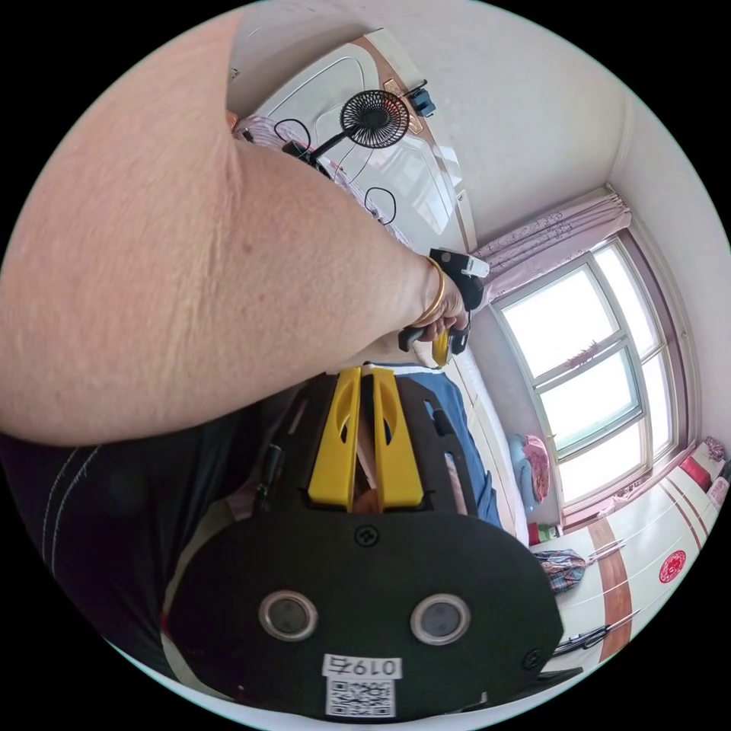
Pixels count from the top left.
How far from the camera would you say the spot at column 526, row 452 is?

I'd say 2047 mm.

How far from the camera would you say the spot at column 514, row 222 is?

I'd say 2142 mm.

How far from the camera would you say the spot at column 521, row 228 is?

I'd say 2102 mm.

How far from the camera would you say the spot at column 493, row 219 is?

I'd say 2079 mm.

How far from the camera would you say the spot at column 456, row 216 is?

I'd say 1900 mm.

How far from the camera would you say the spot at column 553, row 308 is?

I'd say 2452 mm.

